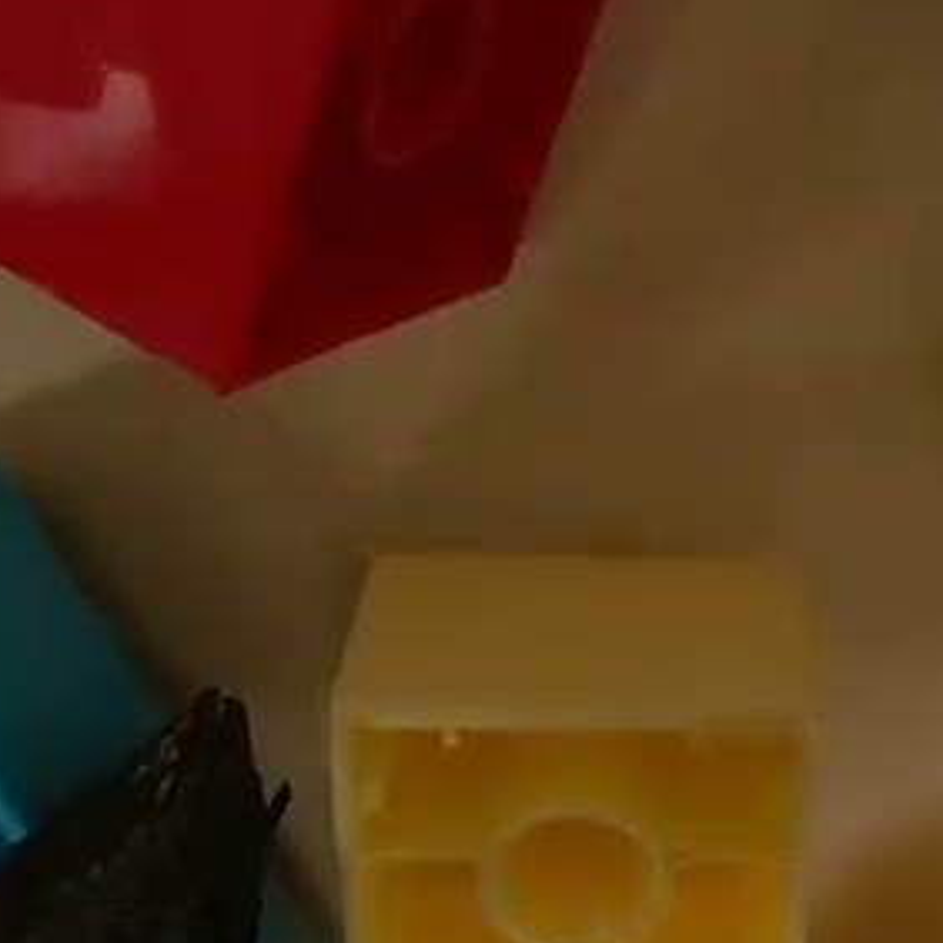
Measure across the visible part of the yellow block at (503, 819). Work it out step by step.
True span ≈ 3.2 cm
Endpoints: (336, 819), (804, 819)
Span in pixels = 804 − 336 = 468 px
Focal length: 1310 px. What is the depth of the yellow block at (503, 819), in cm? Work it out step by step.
Distance from the camera = focal length × true span ÷ span in pixels = 1310 × 3.2 ÷ 468 = 9.0 cm
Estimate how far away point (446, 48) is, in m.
0.074
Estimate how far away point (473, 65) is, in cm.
7.8
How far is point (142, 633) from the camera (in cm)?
11.0
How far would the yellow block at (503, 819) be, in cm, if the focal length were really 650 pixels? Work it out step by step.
Distance from the camera = focal length × true span ÷ span in pixels = 650 × 3.2 ÷ 468 = 4.4 cm
